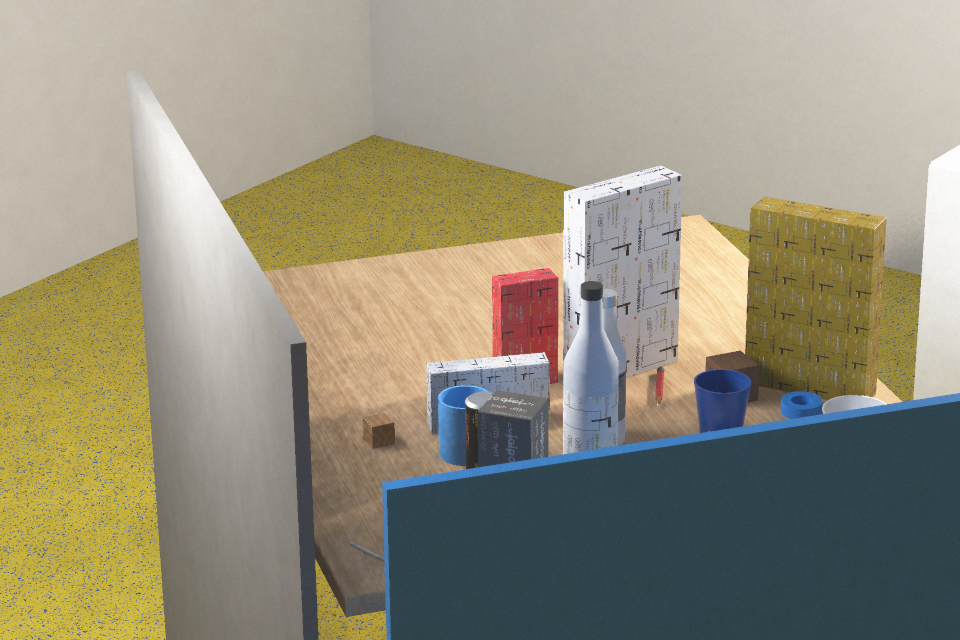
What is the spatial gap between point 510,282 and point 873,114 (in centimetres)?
243.6

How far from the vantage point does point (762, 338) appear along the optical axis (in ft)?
12.439

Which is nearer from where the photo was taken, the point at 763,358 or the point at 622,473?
the point at 622,473

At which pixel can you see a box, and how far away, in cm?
(628, 260), 377.5 cm

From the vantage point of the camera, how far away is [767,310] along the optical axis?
3770 millimetres

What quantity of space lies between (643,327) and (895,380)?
5.929 ft

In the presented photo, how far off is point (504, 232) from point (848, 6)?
1.036m

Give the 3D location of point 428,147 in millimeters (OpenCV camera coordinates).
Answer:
(-140, -471, 6883)

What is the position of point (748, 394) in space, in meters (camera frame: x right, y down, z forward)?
(0.385, 0.107, 3.613)

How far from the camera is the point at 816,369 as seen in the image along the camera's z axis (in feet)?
12.360

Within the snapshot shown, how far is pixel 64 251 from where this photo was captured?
6.119m

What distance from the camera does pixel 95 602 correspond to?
467.9cm

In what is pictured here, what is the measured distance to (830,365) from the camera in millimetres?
3754

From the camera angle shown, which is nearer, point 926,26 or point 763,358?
point 763,358

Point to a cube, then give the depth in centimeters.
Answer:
[378, 430], 363.8 centimeters

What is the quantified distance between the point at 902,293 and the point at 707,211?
24.99 inches

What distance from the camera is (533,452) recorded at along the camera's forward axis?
3279mm

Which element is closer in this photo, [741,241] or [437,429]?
[437,429]

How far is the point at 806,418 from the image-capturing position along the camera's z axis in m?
3.069
